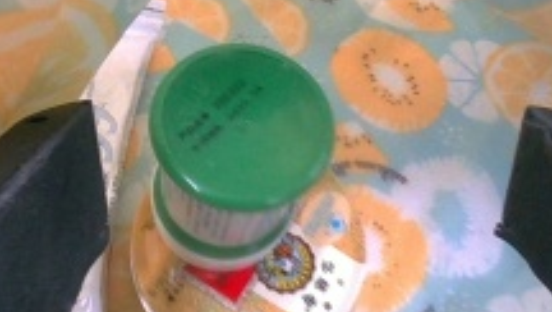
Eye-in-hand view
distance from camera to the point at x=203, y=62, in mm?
124

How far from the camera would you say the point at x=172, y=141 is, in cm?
11

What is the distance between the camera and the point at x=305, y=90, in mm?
126

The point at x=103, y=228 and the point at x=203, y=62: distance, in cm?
4

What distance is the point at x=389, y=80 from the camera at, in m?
0.23

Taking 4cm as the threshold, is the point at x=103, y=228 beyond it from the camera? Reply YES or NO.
YES

